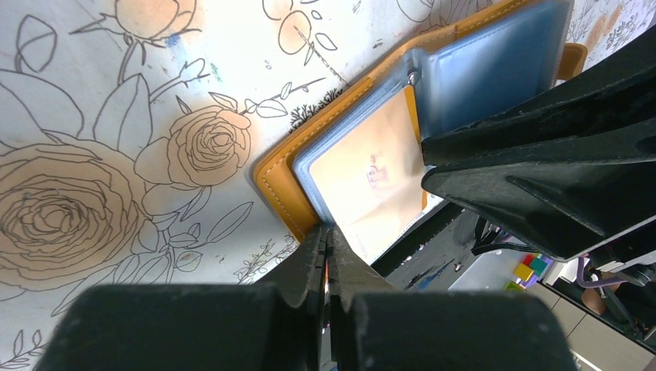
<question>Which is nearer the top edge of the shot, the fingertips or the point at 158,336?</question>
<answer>the fingertips</answer>
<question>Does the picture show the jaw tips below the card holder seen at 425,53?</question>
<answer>yep</answer>
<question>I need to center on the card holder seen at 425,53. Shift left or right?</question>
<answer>right</answer>
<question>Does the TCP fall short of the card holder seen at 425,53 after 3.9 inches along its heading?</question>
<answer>nope</answer>
